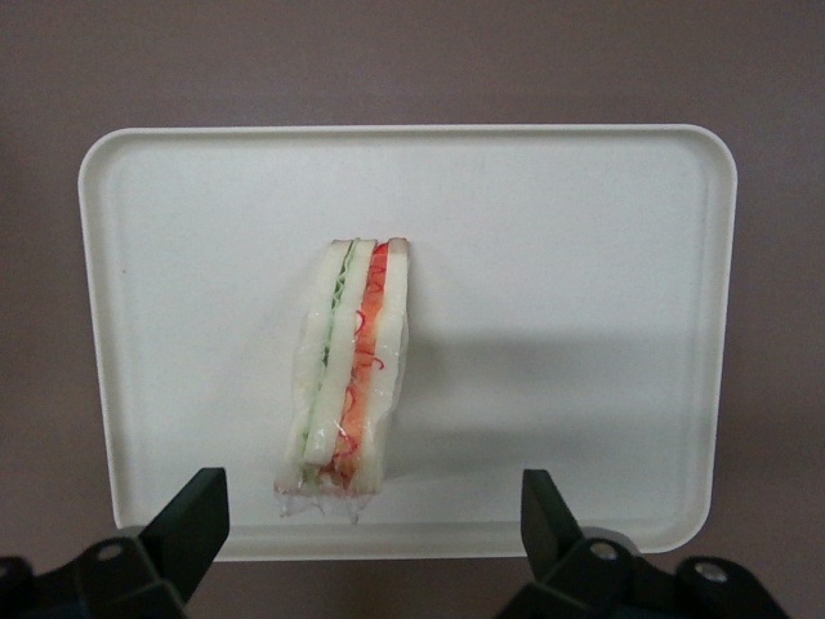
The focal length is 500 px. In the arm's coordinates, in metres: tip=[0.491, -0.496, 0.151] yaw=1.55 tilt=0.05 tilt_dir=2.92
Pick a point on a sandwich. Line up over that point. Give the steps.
Sandwich: pixel (348, 375)
Spot straight below the gripper: (387, 415)
Gap right in the picture ≈ -0.018 m
Gap up in the picture ≈ 0.016 m
Picture right, in the arm's axes = (cos(yaw), sin(yaw)) = (cos(1.55), sin(1.55)) = (0.021, 1.000)
Picture up, in the arm's axes = (-sin(yaw), cos(yaw)) = (-1.000, 0.021)
Move = gap right × picture right + gap up × picture up = -0.018 × (0.021, 1.000) + 0.016 × (-1.000, 0.021) = (-0.016, -0.018) m
Goal = tip + move = (0.491, -0.496) + (-0.016, -0.018) = (0.475, -0.514) m
Length of the move = √((-0.016)² + (-0.018)²) = 0.024 m
Lined up before moving (within 0.02 m)? 0.024 ≥ 0.02, so no
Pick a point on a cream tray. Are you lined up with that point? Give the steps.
Cream tray: pixel (580, 259)
Spot straight below the gripper: (387, 415)
Gap right in the picture ≈ 0.115 m
Gap up in the picture ≈ 0.067 m
Picture right, in the arm's axes = (cos(yaw), sin(yaw)) = (cos(1.55), sin(1.55)) = (0.021, 1.000)
Picture up, in the arm's axes = (-sin(yaw), cos(yaw)) = (-1.000, 0.021)
Move = gap right × picture right + gap up × picture up = 0.115 × (0.021, 1.000) + 0.067 × (-1.000, 0.021) = (-0.065, 0.116) m
Goal = tip + move = (0.491, -0.496) + (-0.065, 0.116) = (0.426, -0.380) m
Length of the move = √((-0.065)² + 0.116²) = 0.133 m
Lined up (within 0.02 m)? 0.133 ≥ 0.02, so no
